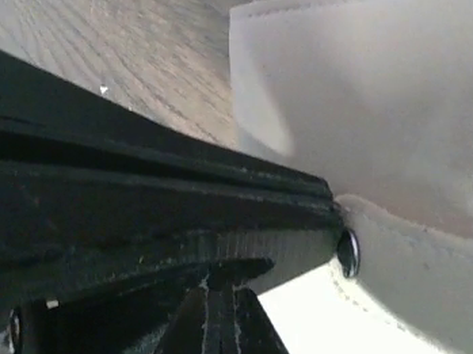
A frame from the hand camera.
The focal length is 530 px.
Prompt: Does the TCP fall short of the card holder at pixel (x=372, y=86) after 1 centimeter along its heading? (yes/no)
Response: Yes.

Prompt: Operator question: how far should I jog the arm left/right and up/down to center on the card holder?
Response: 2.8 centimeters to the right, 3.7 centimeters up.

